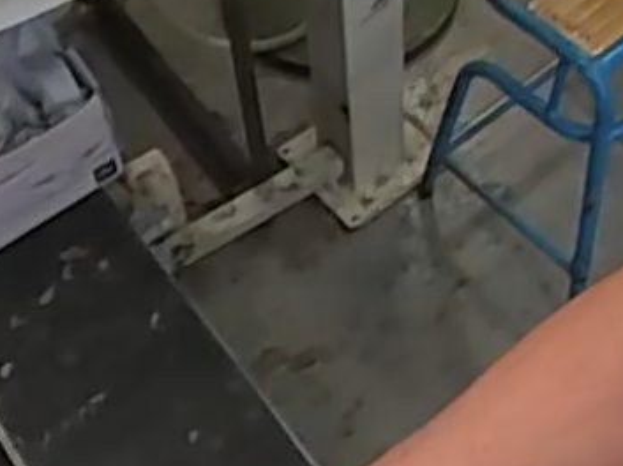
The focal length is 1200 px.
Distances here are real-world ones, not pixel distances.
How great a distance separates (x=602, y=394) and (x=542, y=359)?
3.4 cm

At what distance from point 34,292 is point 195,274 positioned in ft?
1.13

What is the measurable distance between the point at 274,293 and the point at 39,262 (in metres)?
0.40

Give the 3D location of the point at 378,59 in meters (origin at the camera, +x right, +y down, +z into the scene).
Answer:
(0.090, -0.234, 1.608)

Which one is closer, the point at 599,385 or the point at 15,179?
the point at 599,385

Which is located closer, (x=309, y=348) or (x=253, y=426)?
(x=253, y=426)

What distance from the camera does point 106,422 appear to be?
1.31m

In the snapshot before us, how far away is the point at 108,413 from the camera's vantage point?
4.313 feet

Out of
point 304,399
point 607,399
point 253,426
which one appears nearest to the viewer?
point 607,399

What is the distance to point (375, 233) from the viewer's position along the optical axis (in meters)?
1.78

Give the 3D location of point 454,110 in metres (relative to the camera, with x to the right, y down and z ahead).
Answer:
(0.192, -0.165, 1.609)

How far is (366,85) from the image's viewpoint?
5.332 ft

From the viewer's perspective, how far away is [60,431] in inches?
51.53

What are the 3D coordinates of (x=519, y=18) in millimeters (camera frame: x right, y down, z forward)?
(241, -248, 1378)

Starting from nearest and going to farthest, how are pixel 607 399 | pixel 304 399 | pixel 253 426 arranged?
pixel 607 399
pixel 253 426
pixel 304 399

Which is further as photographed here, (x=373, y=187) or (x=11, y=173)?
(x=373, y=187)

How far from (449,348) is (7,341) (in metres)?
0.62

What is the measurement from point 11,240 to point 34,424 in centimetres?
22.1

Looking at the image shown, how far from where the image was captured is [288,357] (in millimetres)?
1669

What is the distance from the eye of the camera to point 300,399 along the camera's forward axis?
5.445ft

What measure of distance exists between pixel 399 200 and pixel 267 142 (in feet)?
0.79

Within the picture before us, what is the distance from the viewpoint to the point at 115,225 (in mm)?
1467

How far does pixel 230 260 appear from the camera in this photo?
1708mm
